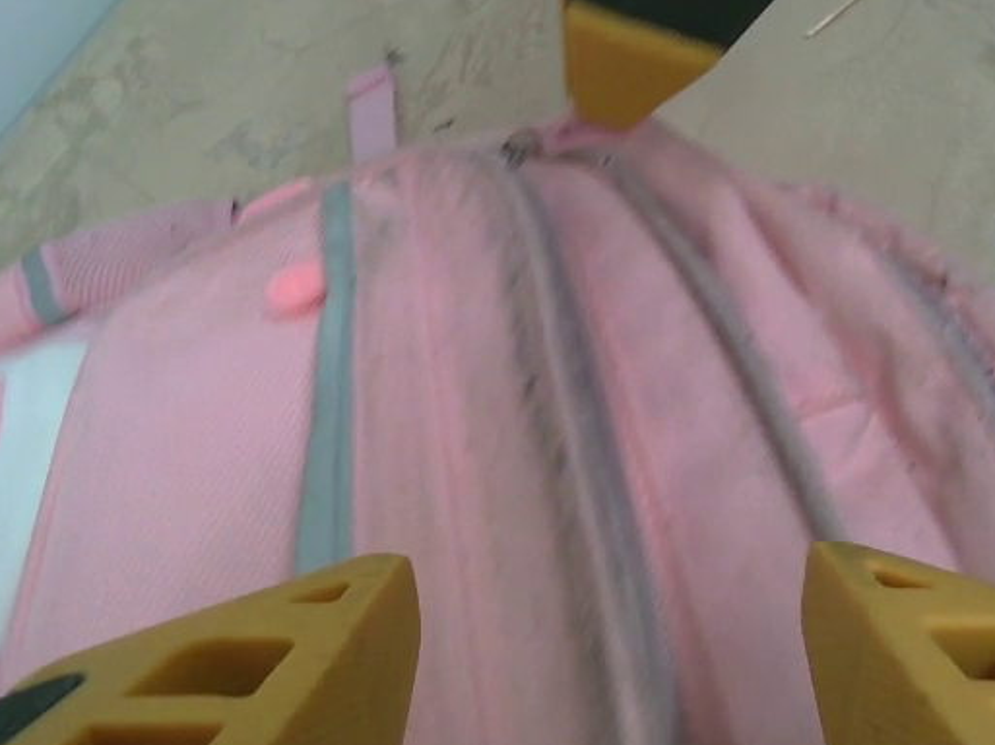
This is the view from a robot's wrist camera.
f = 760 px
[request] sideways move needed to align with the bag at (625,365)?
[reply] right 0.5cm
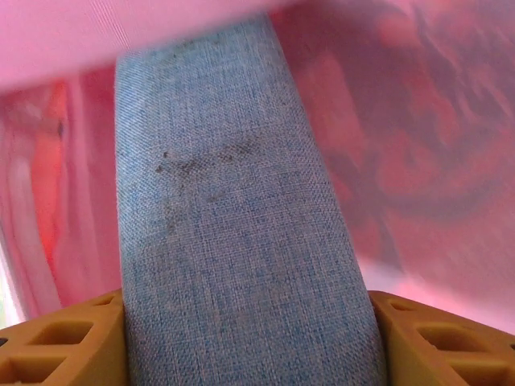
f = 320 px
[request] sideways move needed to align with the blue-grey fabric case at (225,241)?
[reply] left 0.9cm
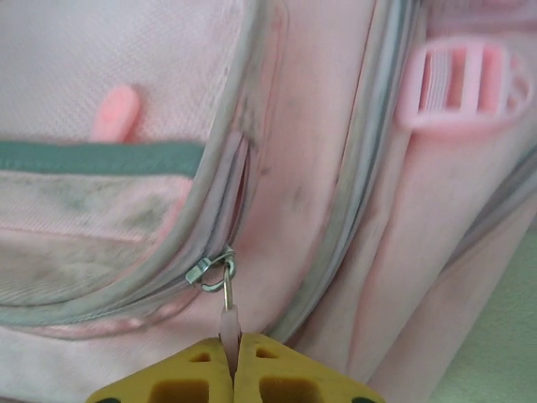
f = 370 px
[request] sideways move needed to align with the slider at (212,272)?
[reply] left 0.7cm
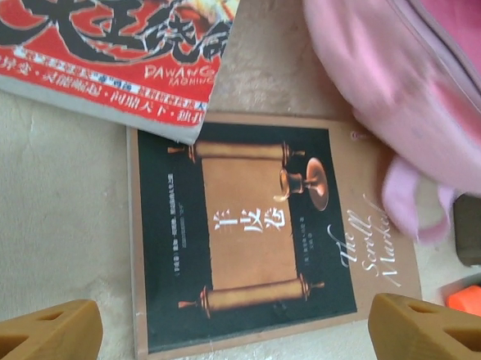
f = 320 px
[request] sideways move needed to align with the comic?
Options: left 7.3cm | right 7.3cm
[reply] left 7.3cm
